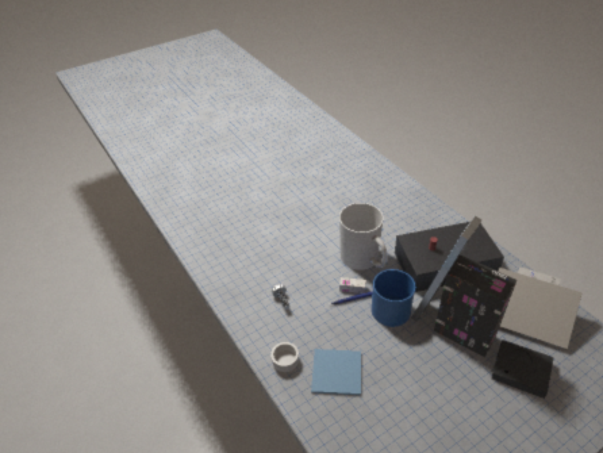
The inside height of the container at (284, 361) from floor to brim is 19 mm.
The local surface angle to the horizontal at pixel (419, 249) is 0°.
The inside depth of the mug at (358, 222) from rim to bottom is 103 mm.
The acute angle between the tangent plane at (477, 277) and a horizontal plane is 0°.
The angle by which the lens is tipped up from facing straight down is 47°.
